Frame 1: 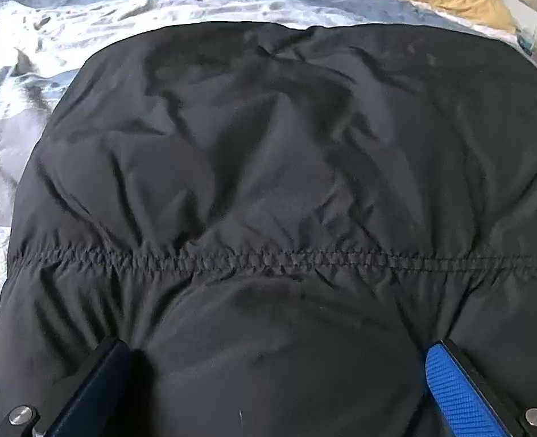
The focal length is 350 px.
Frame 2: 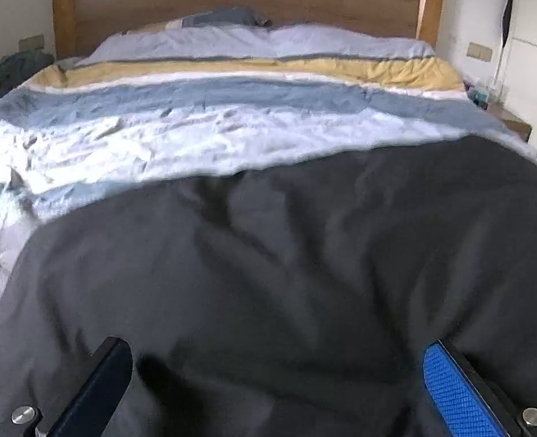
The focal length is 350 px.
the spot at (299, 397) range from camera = 10.2cm
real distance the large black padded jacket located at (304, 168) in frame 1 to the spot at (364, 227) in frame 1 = 3.3cm
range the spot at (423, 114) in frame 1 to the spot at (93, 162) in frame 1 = 15.1cm
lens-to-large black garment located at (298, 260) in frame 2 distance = 14.2cm
